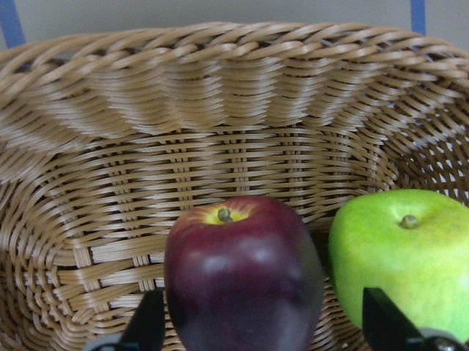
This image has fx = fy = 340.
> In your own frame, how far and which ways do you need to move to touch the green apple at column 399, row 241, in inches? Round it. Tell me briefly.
Roughly 3 inches right, 1 inch up and 0 inches forward.
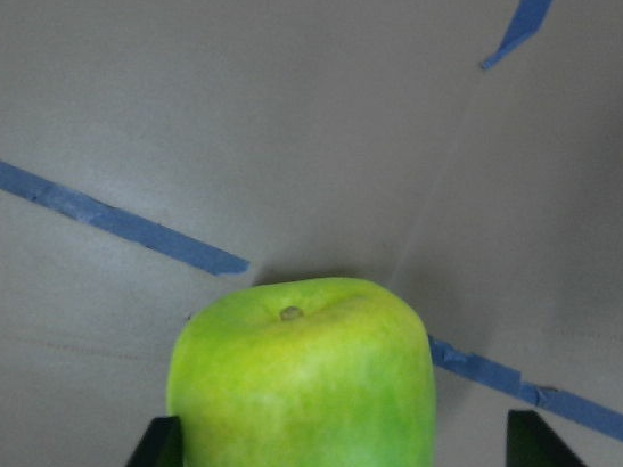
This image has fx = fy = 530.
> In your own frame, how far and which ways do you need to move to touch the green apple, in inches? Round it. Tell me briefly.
Roughly 0 inches left, 1 inch up and 1 inch back.
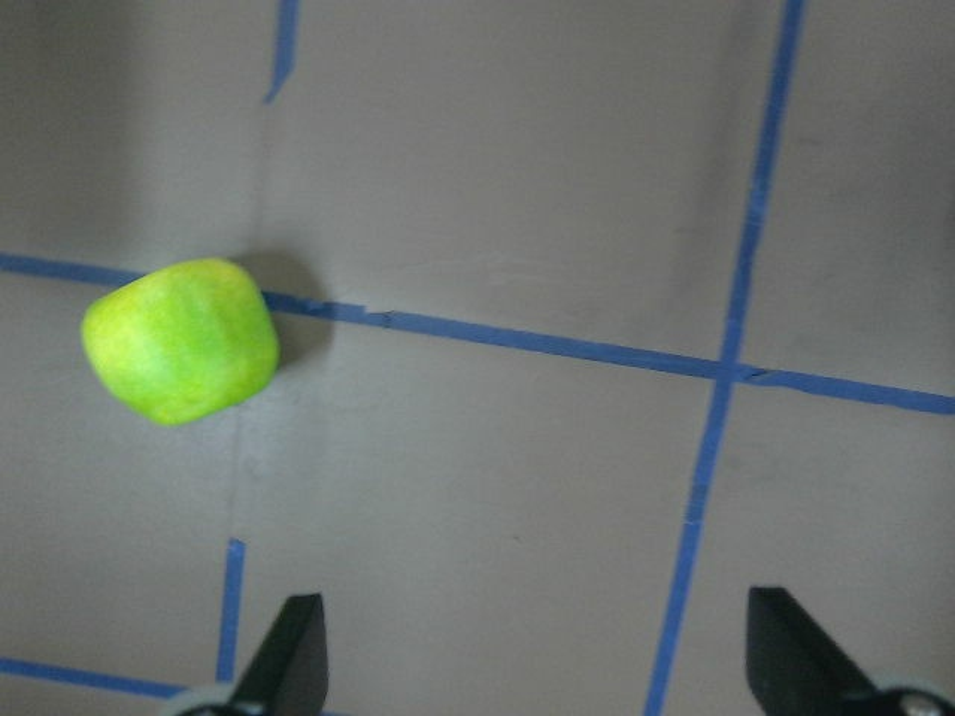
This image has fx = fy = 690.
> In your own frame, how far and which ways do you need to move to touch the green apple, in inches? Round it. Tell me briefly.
Roughly 6 inches left, 2 inches up and 6 inches forward.
